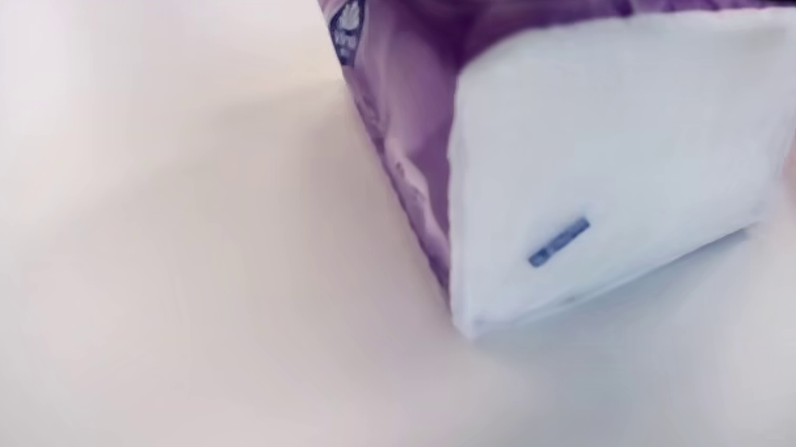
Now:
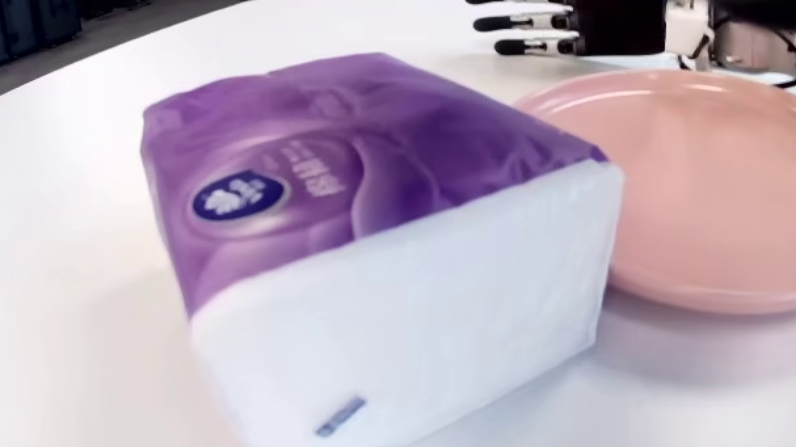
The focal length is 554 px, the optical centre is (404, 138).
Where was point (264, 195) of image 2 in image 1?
on the gripper
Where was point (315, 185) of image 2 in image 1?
moved
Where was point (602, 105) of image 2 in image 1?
out of view
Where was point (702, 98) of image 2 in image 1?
out of view
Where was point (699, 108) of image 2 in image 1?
out of view
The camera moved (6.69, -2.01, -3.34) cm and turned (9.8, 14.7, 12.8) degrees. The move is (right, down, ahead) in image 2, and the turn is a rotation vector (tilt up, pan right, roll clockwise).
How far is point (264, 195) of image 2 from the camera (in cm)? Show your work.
Match in image 1: it moves with the camera, so can't triangulate
Depth by eye: about 10.3 cm
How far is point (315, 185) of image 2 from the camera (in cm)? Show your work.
Match in image 1: it moved, so can't triangulate
Depth by eye: about 10.4 cm
